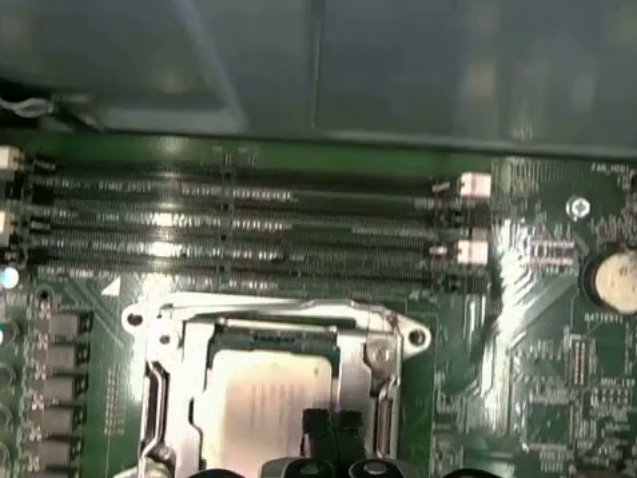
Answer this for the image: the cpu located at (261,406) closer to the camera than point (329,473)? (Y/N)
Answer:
N
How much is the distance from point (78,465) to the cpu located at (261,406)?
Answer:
6.6 centimetres
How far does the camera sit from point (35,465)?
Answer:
17.2 centimetres
